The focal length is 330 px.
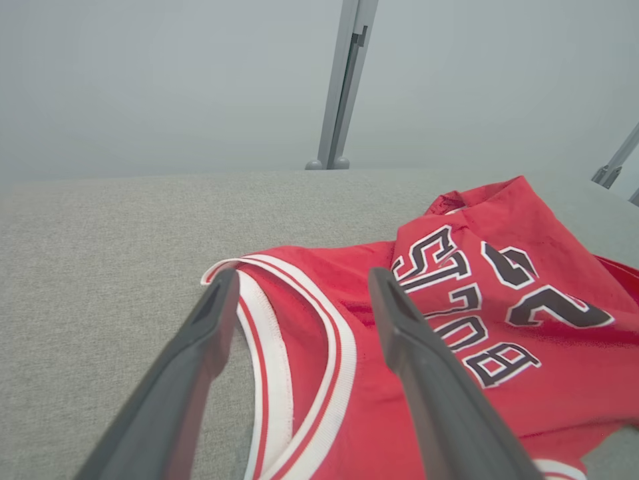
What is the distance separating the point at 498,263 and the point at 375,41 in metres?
0.557

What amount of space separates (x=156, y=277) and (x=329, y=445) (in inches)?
6.61

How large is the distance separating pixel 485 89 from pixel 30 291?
88.9cm

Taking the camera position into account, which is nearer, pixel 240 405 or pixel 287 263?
pixel 240 405

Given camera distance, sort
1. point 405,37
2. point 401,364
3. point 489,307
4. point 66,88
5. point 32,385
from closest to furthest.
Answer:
point 401,364 < point 32,385 < point 489,307 < point 66,88 < point 405,37

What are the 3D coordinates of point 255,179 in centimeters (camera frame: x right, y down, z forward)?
(-7.9, -7.4, 40.7)

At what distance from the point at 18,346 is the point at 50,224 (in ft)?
0.438

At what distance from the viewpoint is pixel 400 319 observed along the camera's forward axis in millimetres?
83

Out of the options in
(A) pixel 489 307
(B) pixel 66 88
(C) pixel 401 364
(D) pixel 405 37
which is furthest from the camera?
(D) pixel 405 37

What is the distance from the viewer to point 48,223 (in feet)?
0.937

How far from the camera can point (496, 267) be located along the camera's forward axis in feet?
0.755

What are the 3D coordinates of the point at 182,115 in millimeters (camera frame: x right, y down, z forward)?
(-248, -226, 585)

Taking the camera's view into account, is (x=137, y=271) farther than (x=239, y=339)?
Yes

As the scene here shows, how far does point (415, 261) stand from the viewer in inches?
9.59

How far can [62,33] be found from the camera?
0.452 metres

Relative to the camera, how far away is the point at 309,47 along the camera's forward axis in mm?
582

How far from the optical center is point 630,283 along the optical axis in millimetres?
274

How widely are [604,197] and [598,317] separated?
0.406m

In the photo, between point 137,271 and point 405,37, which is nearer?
point 137,271

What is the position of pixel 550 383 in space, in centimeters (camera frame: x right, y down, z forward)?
(15.0, 9.4, 21.8)

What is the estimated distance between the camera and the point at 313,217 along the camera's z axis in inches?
13.39

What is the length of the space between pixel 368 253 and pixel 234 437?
0.513 feet

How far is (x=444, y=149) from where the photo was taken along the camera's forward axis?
0.850m
